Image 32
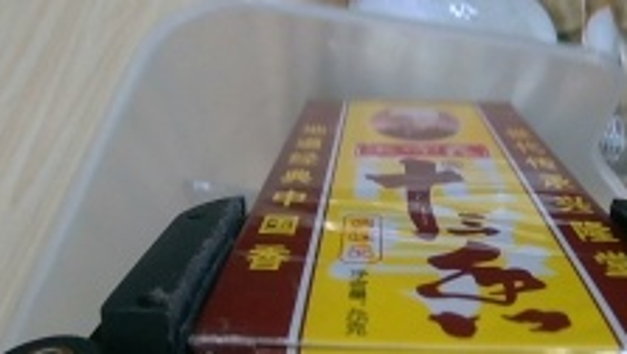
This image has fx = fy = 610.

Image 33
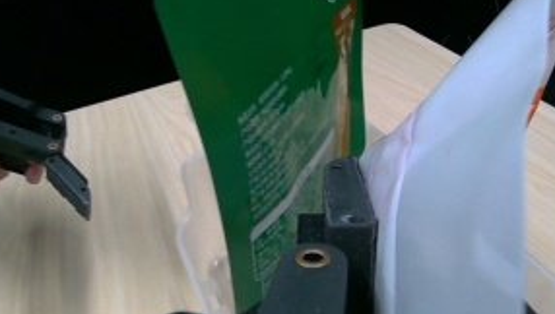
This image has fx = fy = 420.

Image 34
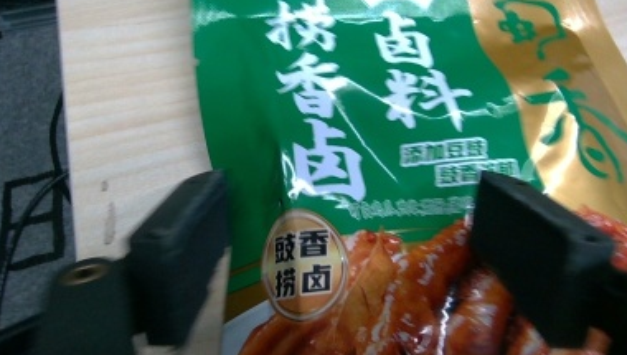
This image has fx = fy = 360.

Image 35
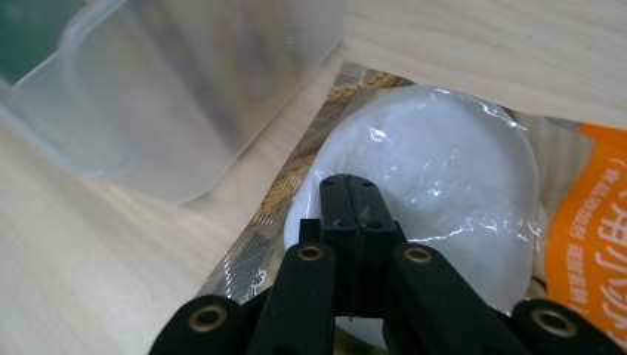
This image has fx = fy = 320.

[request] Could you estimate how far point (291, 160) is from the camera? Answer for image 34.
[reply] About 0.10 m.
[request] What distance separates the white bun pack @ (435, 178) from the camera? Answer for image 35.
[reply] About 0.11 m.
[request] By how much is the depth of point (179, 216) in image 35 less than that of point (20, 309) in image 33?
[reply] 0.17 m.
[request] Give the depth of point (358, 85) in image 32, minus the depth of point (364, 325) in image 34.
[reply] 0.10 m.
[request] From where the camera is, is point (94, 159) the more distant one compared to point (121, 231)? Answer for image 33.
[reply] Yes.
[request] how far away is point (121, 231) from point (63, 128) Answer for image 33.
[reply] About 0.11 m.
